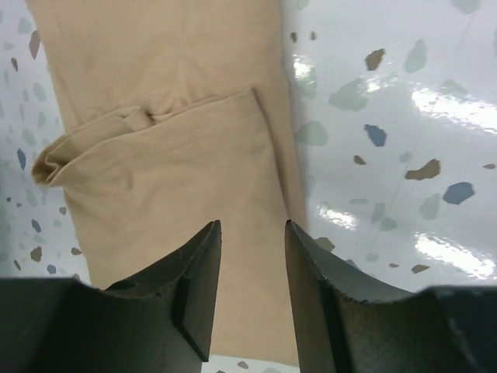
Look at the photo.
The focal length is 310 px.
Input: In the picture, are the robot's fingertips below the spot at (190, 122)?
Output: Yes.
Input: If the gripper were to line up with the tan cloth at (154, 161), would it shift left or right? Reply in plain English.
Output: In the photo, the tan cloth at (154, 161) is found to the left of the gripper.
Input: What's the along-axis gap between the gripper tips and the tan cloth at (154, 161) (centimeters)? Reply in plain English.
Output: In the gripper's forward direction, the gap from the tips to the tan cloth at (154, 161) measures 8.4 cm.
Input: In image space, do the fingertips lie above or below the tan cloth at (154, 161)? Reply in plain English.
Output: In the shot, the fingertips are below the tan cloth at (154, 161).
